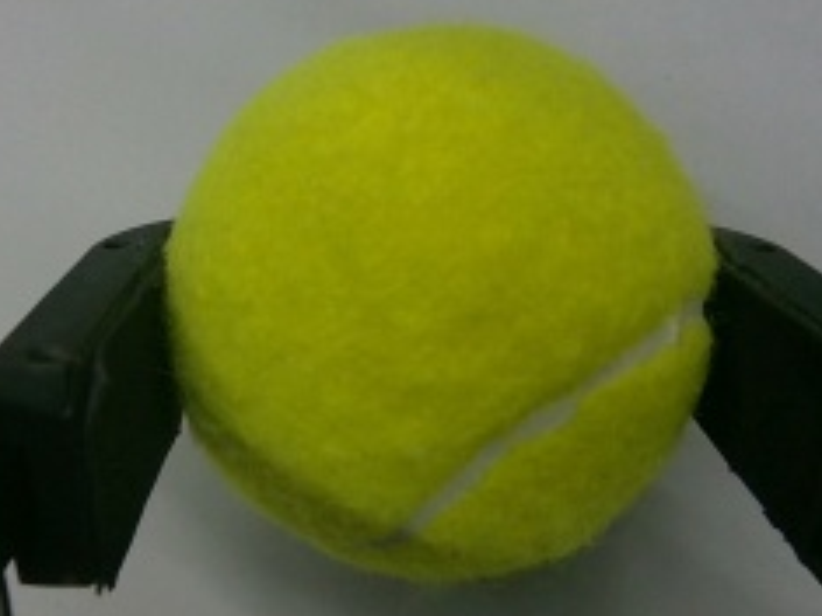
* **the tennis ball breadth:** 0.06 metres.
